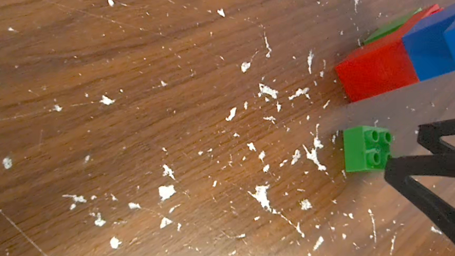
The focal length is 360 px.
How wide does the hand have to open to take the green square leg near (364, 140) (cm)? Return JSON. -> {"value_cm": 3.7}
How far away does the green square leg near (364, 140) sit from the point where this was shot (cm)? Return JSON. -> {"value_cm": 27.4}
